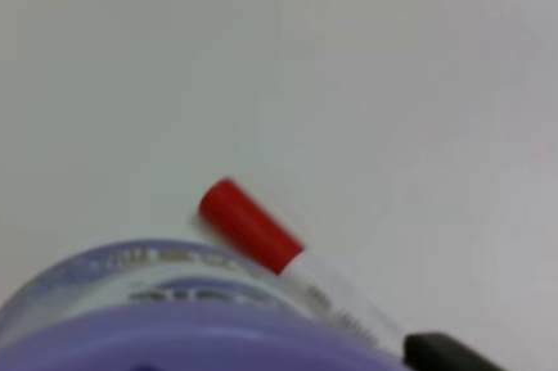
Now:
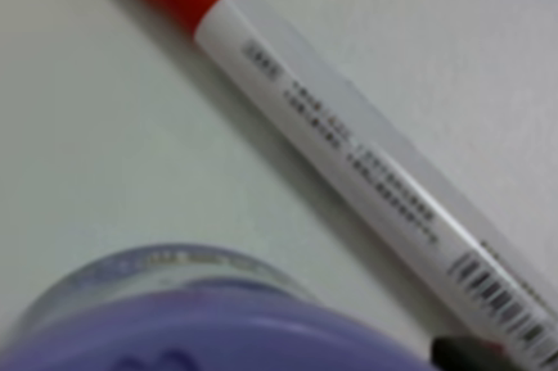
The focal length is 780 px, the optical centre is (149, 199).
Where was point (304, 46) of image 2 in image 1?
[344, 289]
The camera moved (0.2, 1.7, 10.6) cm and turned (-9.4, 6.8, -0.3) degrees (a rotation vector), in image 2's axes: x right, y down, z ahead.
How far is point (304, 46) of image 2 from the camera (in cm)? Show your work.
In image 1: (344, 289)
Lens distortion: small
Corrected for the turn = (344, 289) rotated by (9.4, -6.8, 0.3) degrees = (247, 161)
Shift in y = 161 − 46 = 115 px
Pixels from centre = 161 − 199 = -38 px
Depth = (focal length × move down − pixels from centre × move ahead) / shift = (780 × 1.7 − (-38) × 10.6) / 115 = (1326 − (-402.8)) / 115 = 1728.8 / 115 = 15.0 cm
